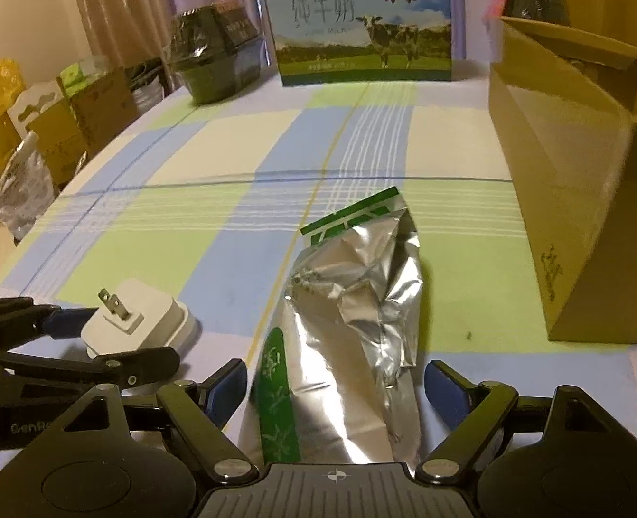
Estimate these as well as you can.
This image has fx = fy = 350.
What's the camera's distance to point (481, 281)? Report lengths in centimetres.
Point (481, 281) sits about 20.4 cm away.

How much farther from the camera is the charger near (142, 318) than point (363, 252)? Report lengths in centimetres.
The charger near (142, 318) is farther by 4.0 cm.

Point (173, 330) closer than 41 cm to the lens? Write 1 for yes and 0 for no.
1

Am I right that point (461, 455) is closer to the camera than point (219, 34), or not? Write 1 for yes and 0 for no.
1

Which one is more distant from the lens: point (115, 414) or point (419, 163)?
I'd go with point (419, 163).

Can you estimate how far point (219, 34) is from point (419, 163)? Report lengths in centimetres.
~40.2 cm

